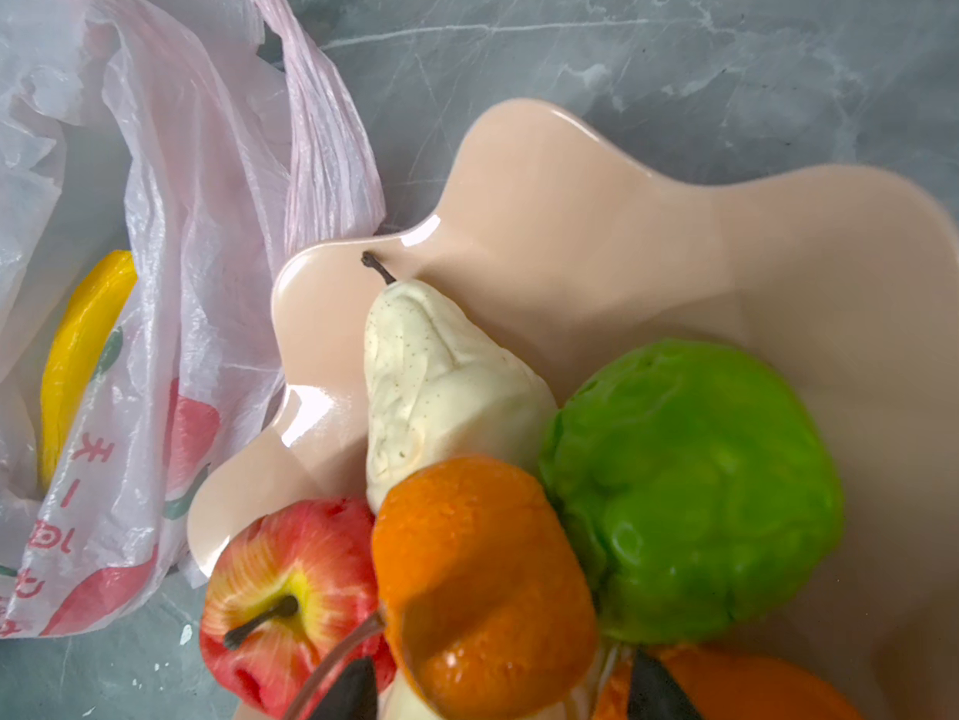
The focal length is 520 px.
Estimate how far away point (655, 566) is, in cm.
9.6
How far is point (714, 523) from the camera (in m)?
0.096
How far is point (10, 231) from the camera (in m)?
0.279
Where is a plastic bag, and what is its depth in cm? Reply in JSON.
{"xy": [225, 141], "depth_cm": 19.2}
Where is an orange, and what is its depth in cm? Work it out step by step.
Pixel: (481, 584)
Edge pixels: (386, 632), (571, 549)
Size in pixels = √((571 - 386)² + (632 - 549)²) = 203 px
True size ≈ 3.8 cm
Distance = focal length · true size / size in pixels = 520 · 3.8 / 203 = 9.7 cm
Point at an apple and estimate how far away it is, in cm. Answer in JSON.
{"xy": [291, 587], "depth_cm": 14.6}
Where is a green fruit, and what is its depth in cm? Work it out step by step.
Pixel: (687, 465)
Edge pixels: (569, 535), (817, 437)
Size in pixels = √((817 - 569)² + (535 - 437)²) = 267 px
True size ≈ 5.2 cm
Distance = focal length · true size / size in pixels = 520 · 5.2 / 267 = 10.1 cm
